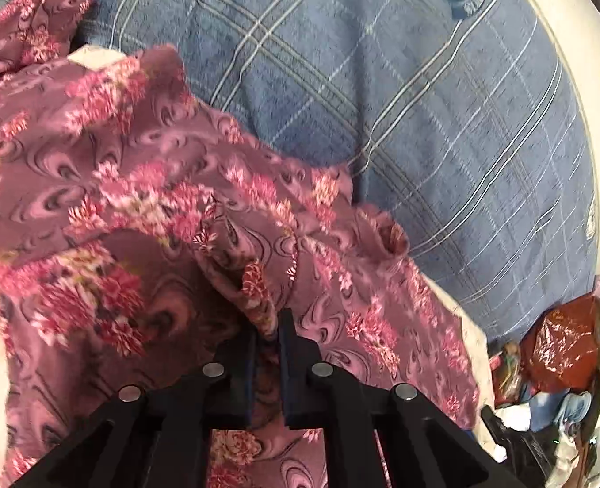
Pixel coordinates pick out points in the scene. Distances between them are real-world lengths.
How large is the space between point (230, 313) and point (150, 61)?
175 millimetres

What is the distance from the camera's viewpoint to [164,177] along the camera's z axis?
5.16 inches

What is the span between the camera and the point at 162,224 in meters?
0.112

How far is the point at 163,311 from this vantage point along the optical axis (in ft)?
0.299

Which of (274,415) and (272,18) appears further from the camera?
(272,18)

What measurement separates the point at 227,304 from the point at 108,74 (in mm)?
163

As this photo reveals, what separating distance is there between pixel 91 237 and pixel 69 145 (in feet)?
0.209

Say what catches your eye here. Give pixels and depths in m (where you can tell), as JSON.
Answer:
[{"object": "small maroon garment", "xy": [112, 205], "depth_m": 0.103}, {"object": "big blue plaid pillow", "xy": [413, 103]}]

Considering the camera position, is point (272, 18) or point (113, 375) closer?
point (113, 375)

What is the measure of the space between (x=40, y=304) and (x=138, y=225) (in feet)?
0.184

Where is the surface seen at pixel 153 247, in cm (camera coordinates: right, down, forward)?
(-6.1, 0.1, 10.2)

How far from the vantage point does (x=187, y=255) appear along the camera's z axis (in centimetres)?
11.0

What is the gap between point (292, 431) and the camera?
107 mm

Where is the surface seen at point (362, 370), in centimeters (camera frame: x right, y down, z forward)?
(3.6, 7.0, 14.0)

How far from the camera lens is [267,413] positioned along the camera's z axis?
0.103 meters

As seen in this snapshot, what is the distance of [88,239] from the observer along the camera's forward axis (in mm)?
85

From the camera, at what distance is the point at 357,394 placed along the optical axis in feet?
0.211

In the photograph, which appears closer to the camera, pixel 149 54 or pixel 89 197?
pixel 89 197
